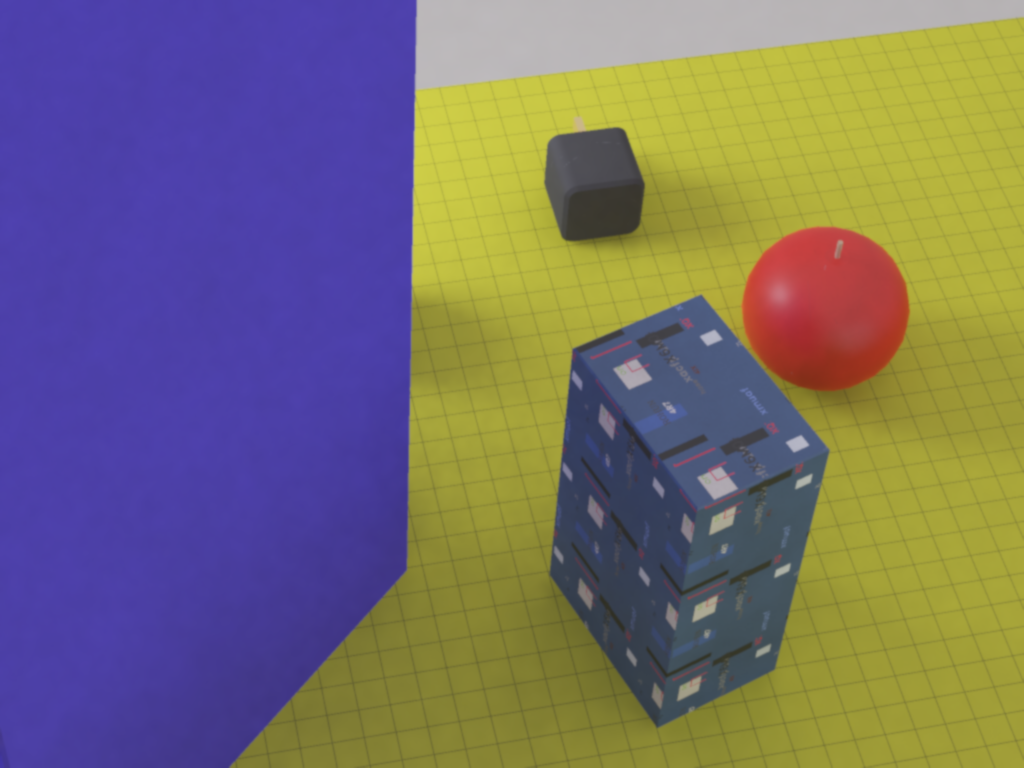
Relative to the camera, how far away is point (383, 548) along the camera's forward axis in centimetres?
101.9

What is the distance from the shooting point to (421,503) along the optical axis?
3.552 ft

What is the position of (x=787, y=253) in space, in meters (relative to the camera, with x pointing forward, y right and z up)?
(1.101, 0.132, 0.063)

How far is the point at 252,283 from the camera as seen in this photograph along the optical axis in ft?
2.59

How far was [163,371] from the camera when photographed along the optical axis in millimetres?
765

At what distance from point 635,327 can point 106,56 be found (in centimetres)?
34.5

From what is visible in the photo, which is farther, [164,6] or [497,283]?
[497,283]

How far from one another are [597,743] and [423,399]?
0.679 ft

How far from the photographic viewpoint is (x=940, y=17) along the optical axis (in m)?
2.65

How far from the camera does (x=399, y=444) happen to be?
3.200 ft

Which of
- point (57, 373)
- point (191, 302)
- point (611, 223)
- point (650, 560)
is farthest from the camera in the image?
point (611, 223)

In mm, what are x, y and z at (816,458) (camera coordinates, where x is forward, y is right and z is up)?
(906, 120, -29)

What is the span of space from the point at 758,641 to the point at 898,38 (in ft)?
1.47

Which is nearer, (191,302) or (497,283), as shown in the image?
(191,302)

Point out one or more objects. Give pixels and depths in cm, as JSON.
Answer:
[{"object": "box", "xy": [682, 506], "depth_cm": 89.5}]

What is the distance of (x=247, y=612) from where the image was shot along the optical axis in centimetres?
92.4

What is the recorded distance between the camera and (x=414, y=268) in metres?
1.18

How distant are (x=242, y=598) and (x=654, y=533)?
0.17 meters
